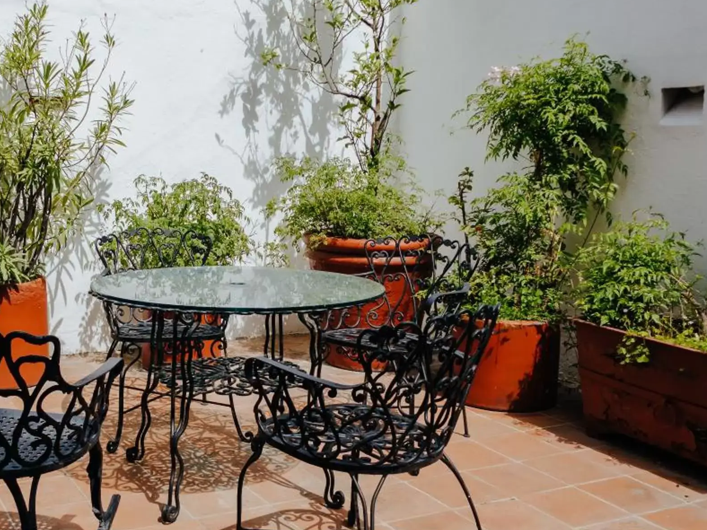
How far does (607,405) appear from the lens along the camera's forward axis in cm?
422

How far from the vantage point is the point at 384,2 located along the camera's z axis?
6.27 meters

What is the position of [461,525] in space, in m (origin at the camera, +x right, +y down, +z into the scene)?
(0.39, 0.96, 3.23)

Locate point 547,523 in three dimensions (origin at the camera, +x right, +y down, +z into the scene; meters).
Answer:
(0.71, 0.97, 3.32)

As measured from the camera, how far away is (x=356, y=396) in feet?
9.52

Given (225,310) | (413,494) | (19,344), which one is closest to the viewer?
(225,310)

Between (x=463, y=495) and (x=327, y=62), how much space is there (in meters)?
3.58

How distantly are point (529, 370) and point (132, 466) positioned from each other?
2.18m

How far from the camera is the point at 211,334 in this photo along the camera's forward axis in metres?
3.91

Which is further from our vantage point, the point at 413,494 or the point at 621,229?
the point at 621,229

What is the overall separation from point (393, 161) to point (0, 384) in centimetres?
317

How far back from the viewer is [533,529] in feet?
10.7

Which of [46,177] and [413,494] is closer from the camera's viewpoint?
[413,494]

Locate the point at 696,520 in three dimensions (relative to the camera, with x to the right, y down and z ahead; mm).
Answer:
(1285, 965, 3442)

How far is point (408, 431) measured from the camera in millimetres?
2512

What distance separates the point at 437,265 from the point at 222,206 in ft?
5.82

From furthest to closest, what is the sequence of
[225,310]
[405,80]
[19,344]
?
[405,80] → [19,344] → [225,310]

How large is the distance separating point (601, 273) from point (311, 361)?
1507mm

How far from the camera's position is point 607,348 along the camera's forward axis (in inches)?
163

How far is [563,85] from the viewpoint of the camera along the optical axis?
469 centimetres

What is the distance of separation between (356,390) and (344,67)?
3729mm

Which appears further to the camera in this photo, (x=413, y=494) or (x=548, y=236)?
(x=548, y=236)

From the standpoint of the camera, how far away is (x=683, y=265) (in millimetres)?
4384
